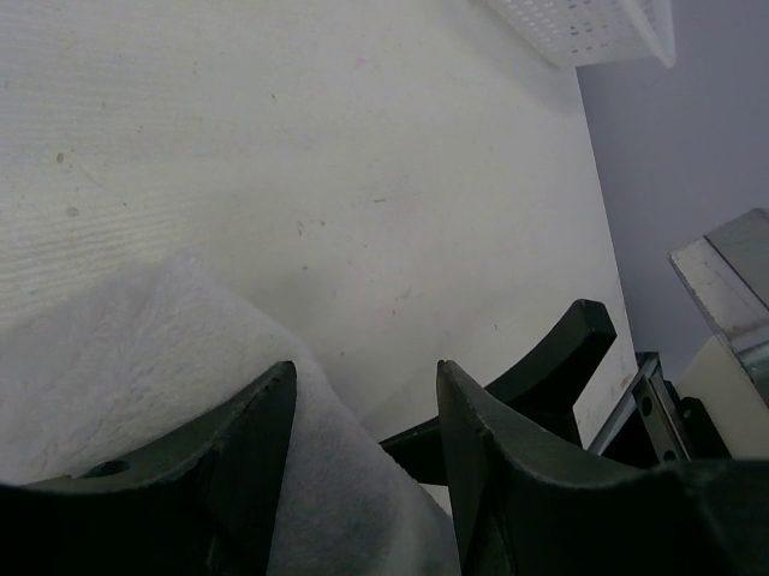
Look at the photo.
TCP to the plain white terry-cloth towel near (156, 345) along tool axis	0.5 inches
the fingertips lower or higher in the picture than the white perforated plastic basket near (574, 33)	lower
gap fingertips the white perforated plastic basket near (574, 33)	15.9 inches
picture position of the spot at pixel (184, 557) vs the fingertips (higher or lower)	lower
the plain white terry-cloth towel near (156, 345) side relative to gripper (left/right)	left
